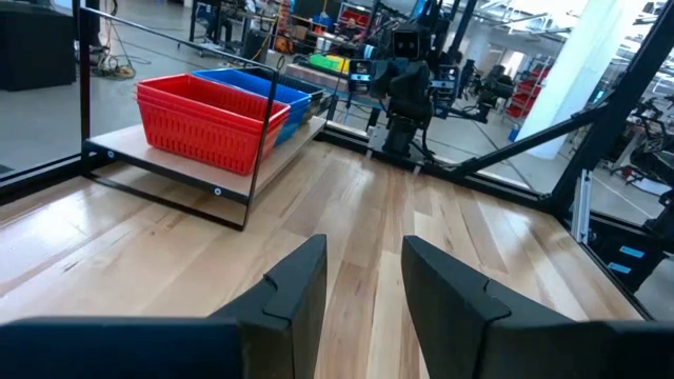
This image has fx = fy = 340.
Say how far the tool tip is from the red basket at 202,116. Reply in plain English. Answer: Straight-line range from the fingertips to the red basket at 202,116: 0.325 metres.
